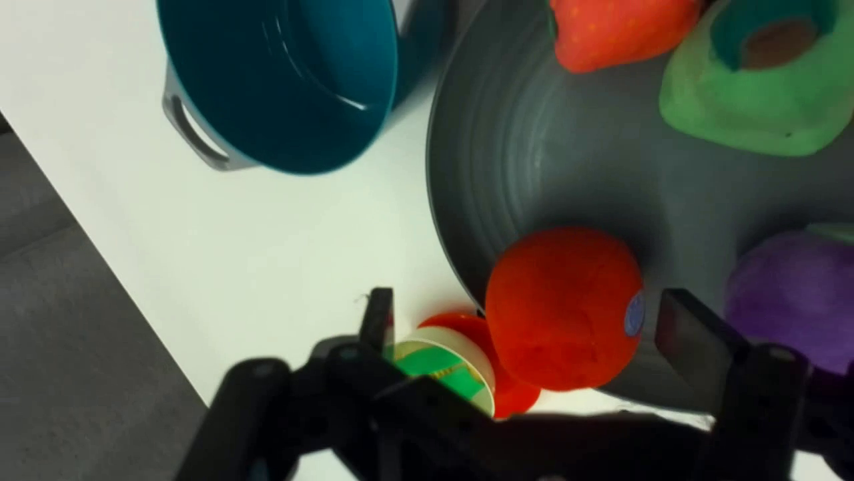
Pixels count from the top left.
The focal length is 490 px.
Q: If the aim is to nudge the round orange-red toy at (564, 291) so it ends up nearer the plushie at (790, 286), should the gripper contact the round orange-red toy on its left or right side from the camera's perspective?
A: Left.
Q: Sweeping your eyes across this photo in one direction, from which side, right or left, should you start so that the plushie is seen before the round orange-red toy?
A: Right.
